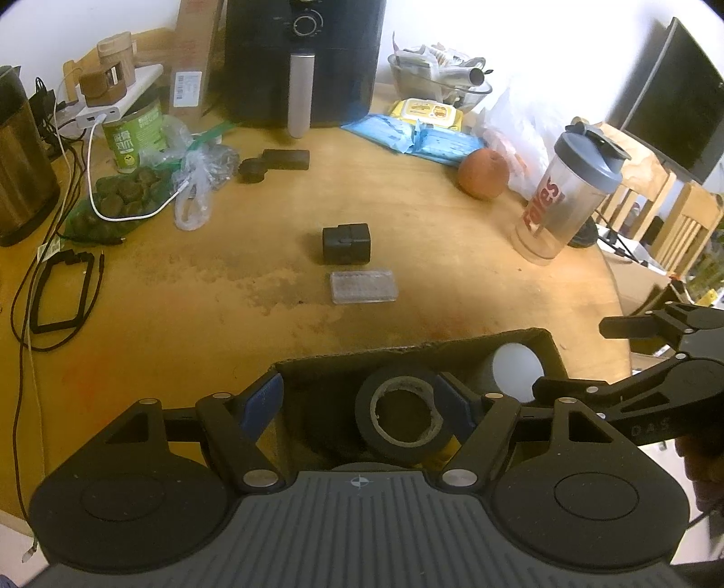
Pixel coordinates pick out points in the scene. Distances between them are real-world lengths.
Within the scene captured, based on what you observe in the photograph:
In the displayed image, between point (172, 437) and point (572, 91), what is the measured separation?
1.25 m

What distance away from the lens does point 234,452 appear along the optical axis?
70 millimetres

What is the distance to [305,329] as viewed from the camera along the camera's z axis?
317mm

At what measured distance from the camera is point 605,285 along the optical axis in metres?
0.43

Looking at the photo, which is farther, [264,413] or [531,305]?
[531,305]

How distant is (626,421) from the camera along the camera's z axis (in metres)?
0.11

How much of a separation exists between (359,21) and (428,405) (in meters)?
0.51

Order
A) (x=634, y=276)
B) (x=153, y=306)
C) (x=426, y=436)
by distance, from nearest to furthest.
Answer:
1. (x=426, y=436)
2. (x=153, y=306)
3. (x=634, y=276)

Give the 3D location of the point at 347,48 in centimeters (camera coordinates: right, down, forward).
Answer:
(-1.6, -38.0, 39.8)

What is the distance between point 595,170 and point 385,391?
0.31 m

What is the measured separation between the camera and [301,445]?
0.25 m

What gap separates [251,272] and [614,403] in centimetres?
33.3

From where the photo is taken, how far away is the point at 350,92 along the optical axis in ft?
1.56

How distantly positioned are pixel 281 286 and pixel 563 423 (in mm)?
300

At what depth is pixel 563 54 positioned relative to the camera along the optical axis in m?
0.66

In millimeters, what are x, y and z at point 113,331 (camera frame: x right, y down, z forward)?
(-251, 30, 278)

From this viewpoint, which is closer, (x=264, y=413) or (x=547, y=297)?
(x=264, y=413)

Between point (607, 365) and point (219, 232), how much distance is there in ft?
1.69

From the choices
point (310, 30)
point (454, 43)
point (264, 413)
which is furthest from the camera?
point (454, 43)

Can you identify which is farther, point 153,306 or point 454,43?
point 454,43

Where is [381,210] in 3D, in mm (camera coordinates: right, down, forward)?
(30, -118, 423)

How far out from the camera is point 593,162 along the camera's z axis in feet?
0.89

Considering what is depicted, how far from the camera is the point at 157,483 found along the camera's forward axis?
0.05 meters
